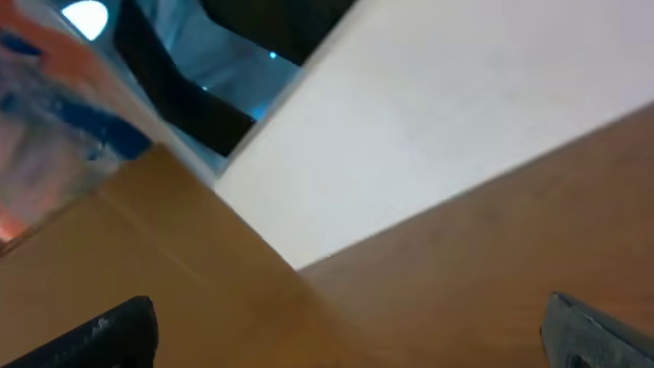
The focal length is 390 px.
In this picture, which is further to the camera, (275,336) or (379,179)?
(275,336)

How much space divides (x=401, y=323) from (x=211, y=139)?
700 mm

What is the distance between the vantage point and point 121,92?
1067 millimetres

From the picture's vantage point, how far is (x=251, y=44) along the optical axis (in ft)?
2.551

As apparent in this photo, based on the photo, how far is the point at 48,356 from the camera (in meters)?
0.071

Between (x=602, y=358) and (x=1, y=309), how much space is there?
95.0 cm

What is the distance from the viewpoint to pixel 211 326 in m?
0.930

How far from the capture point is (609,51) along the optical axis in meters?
0.444

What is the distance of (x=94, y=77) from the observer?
1.040 meters

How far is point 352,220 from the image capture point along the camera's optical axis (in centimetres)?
87.5

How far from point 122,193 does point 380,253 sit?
2.072ft

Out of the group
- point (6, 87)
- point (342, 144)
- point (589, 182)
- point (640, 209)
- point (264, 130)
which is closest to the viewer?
point (640, 209)

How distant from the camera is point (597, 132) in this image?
504 mm

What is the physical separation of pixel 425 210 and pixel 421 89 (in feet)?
0.814

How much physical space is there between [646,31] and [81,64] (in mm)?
1172

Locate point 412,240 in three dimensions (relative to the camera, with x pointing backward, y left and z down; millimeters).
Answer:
(-700, -154, 102)

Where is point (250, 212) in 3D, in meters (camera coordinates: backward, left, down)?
(-1.080, 0.207, 0.079)

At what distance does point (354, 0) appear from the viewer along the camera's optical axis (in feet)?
1.978

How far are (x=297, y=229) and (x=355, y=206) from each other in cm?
22.5

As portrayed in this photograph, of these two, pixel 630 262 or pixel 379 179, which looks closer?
pixel 630 262

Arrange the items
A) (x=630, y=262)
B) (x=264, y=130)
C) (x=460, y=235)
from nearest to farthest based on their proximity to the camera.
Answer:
1. (x=630, y=262)
2. (x=460, y=235)
3. (x=264, y=130)

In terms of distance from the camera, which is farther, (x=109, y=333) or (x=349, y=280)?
(x=349, y=280)

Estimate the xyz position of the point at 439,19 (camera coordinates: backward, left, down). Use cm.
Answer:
(-52.8, -15.5, -22.5)
